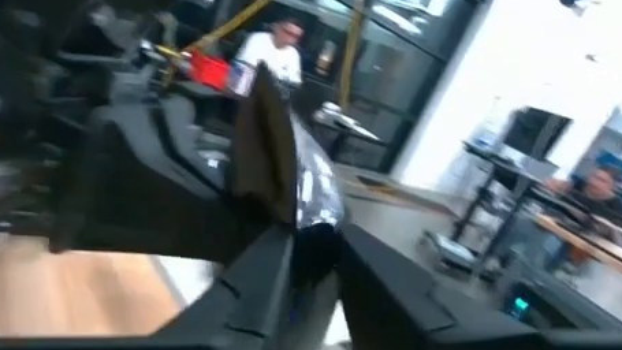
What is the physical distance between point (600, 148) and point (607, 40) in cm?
117.7

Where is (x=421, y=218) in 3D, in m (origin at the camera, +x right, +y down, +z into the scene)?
(1.113, 0.434, 4.628)

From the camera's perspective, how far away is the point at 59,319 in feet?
1.418

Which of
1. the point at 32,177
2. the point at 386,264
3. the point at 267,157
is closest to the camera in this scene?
the point at 386,264

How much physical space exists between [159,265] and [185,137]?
0.713ft

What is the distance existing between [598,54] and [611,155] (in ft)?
3.976

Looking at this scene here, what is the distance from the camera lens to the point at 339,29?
4.311 m

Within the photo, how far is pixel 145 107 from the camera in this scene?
0.576ft

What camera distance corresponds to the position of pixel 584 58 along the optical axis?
15.624 ft

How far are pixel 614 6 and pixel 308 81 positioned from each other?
369.4cm

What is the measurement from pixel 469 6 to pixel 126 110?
18.481ft

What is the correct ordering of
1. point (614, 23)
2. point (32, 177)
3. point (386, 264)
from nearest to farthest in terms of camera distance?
point (386, 264) < point (32, 177) < point (614, 23)

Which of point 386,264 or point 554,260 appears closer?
point 386,264

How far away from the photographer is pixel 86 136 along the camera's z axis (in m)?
0.141

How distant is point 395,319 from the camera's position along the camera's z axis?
0.068 m

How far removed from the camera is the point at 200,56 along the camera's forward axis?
229.6 cm

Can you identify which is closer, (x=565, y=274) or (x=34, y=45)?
(x=34, y=45)

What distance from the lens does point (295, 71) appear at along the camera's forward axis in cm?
330.8

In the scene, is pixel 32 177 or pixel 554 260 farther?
pixel 554 260

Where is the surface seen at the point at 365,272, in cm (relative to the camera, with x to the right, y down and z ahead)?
(1.0, 1.7, 8.1)

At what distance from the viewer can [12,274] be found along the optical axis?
455mm

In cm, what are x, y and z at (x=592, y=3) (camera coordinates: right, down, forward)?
(288.0, -176.7, 470.5)

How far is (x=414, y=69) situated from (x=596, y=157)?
1.979 m
